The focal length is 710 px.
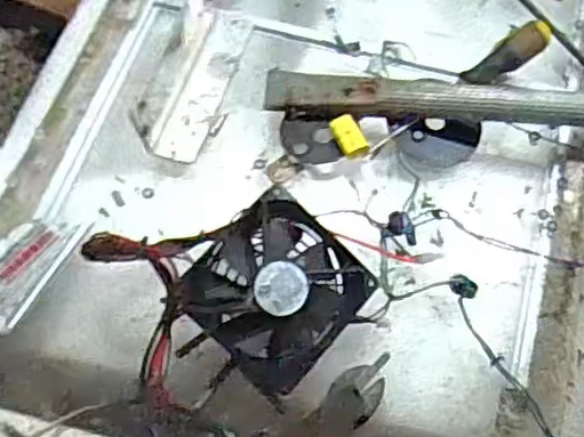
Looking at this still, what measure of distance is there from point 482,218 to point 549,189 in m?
0.06

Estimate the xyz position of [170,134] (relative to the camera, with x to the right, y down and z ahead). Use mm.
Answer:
(-85, -61, 527)

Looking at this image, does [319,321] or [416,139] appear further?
[416,139]

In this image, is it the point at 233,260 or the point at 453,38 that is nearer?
the point at 233,260

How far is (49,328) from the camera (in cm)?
48.5

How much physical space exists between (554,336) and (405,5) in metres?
0.30

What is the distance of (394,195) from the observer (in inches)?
19.46

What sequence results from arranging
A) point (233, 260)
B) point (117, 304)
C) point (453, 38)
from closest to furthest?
point (233, 260)
point (117, 304)
point (453, 38)

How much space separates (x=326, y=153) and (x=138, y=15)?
0.656 ft

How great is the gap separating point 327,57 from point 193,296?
221 mm

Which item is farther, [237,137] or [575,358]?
[237,137]

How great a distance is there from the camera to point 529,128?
1.679 ft

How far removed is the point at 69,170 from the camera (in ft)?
1.74

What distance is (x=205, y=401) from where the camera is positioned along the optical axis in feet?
1.47

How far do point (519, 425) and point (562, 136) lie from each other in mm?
217

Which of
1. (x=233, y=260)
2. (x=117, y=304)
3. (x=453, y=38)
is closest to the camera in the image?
(x=233, y=260)

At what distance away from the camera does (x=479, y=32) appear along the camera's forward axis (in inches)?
22.07

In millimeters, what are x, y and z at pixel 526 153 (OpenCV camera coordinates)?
(174, -49, 506)

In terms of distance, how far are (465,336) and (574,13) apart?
293 mm

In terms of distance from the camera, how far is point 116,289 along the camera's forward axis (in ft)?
1.61

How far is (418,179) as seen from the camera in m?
0.50

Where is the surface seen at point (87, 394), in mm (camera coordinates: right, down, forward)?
(-125, 109, 464)

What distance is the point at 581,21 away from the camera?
1.806 ft
